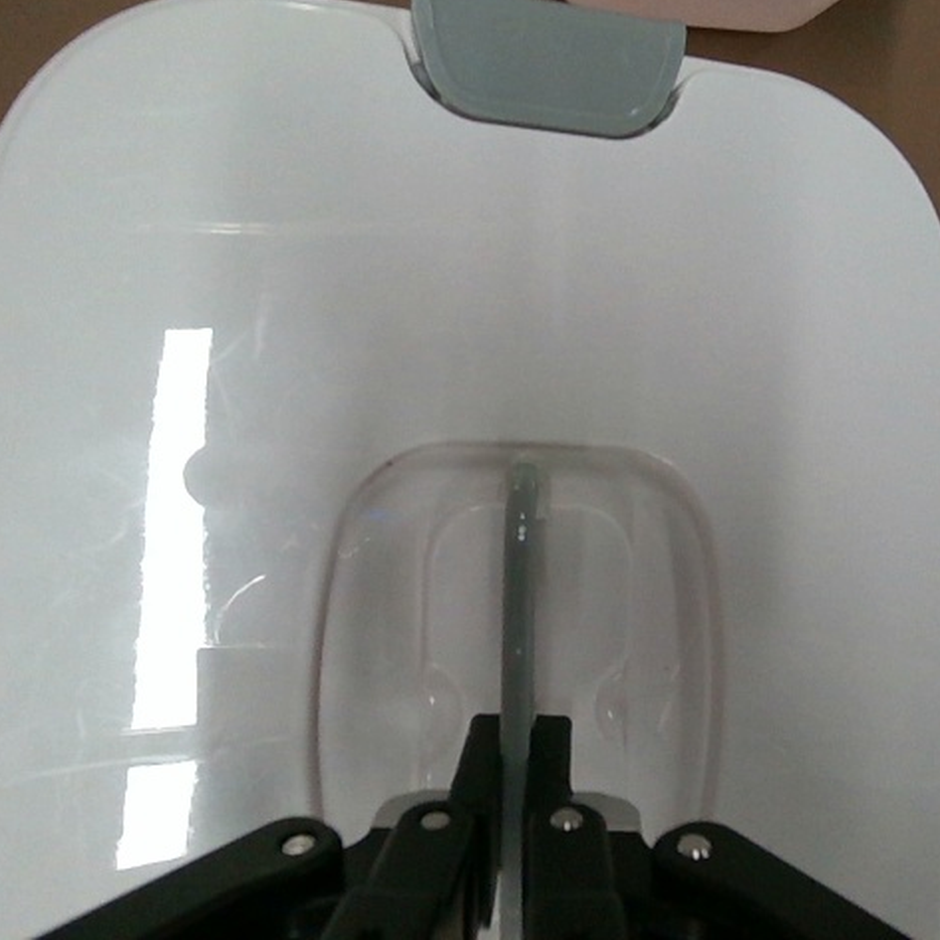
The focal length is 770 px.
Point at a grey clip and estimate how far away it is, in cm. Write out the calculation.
Pixel: (509, 60)
Endpoints: (418, 43), (673, 88)
Span in the image = sqrt((673 - 418)^2 + (88 - 43)^2) = 259 px
Actual span ≈ 6.2 cm
Depth = focal length * actual span / span in the image = 770 * 6.2 / 259 = 18.4 cm
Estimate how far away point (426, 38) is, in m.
0.18
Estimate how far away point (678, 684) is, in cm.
20.1
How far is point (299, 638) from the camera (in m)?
0.18
